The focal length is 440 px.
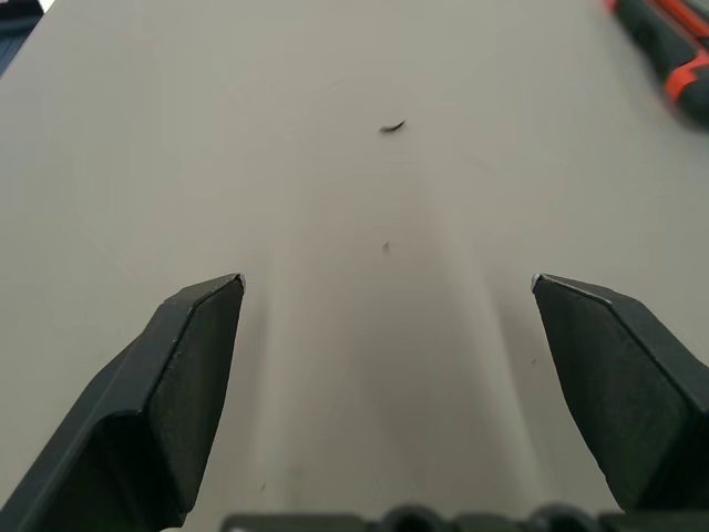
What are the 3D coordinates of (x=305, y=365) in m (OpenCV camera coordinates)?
(-0.012, 0.026, 0.116)

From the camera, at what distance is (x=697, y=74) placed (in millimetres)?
172

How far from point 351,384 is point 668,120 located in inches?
6.67

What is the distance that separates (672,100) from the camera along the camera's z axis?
0.180 meters

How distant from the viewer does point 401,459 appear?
10.0cm

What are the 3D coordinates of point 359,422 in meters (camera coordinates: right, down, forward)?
(0.002, 0.037, 0.106)

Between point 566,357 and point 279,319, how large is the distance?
0.243 ft

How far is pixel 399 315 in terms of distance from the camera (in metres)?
0.125

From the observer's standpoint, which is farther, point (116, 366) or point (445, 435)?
point (445, 435)

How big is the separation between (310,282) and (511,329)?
59 mm

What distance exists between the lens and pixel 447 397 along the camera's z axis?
0.360 feet

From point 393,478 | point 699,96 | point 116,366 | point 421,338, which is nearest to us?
point 116,366

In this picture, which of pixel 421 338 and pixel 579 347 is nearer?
pixel 579 347

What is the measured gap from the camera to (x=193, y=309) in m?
0.075

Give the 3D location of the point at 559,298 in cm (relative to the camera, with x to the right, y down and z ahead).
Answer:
(4.4, 0.6, 9.3)

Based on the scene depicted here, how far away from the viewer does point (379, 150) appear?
0.170 meters

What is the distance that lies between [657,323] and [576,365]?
18 mm

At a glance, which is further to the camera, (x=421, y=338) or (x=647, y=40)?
(x=647, y=40)

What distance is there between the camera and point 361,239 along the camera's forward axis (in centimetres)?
14.2

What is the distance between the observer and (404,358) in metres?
0.117

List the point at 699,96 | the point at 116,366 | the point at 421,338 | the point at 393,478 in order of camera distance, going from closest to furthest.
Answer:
the point at 116,366
the point at 393,478
the point at 421,338
the point at 699,96

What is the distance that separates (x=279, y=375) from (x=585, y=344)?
72mm

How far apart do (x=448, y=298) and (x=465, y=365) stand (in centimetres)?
2.1
